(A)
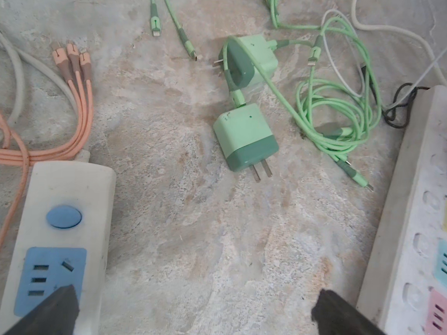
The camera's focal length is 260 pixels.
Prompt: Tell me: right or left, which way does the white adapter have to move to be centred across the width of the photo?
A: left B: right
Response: B

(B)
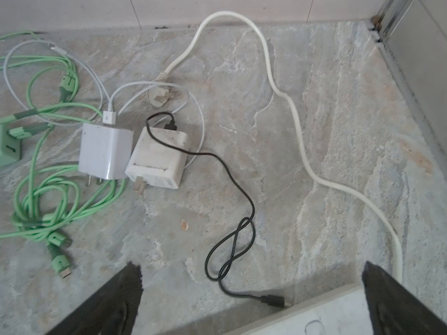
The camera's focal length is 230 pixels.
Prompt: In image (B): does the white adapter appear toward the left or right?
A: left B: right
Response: A

